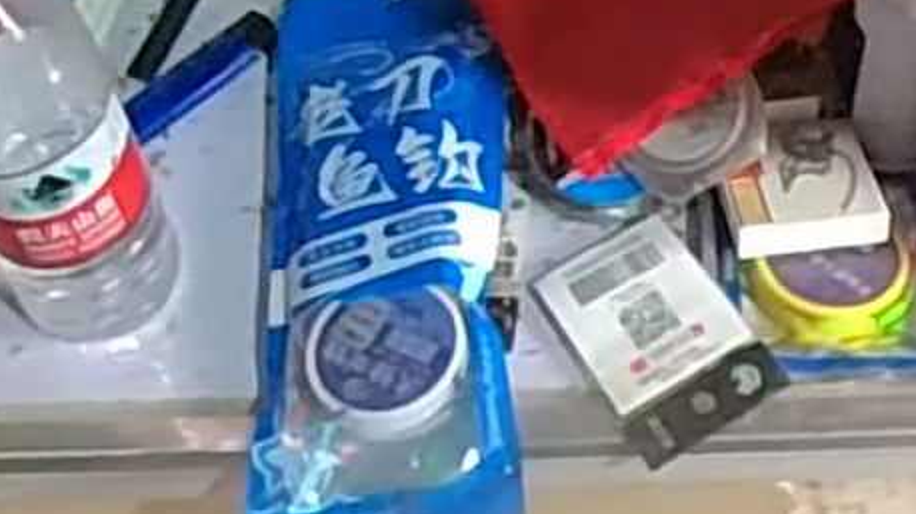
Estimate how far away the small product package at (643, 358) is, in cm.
54.0
